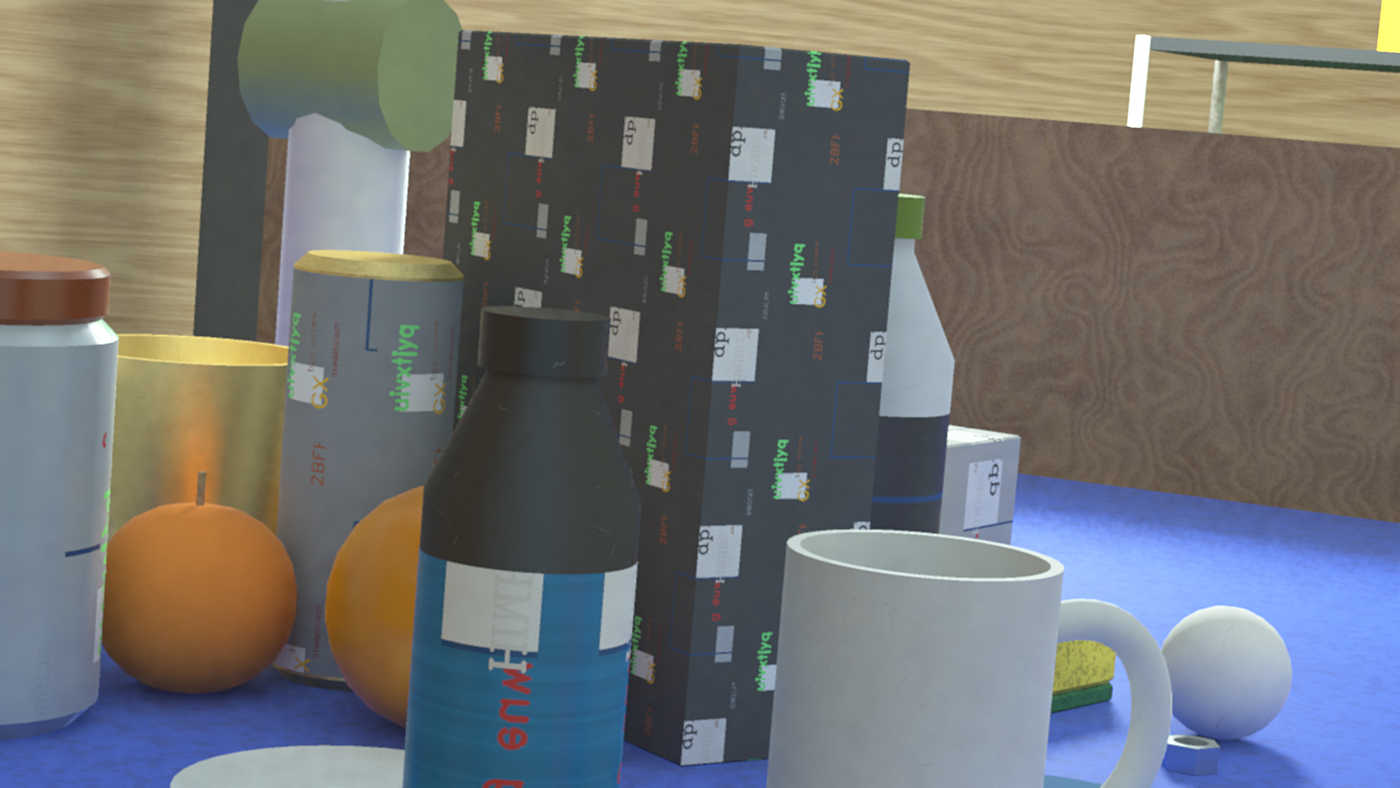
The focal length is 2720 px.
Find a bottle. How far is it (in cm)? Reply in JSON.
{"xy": [526, 570], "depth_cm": 60.9}
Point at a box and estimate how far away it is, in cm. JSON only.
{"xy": [707, 309], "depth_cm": 77.2}
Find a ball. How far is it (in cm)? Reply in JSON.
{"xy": [1226, 672], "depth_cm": 85.5}
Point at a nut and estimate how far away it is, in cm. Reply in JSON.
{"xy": [1191, 755], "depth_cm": 82.3}
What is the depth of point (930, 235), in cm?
150.7
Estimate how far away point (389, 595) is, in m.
0.765
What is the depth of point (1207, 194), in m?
1.447
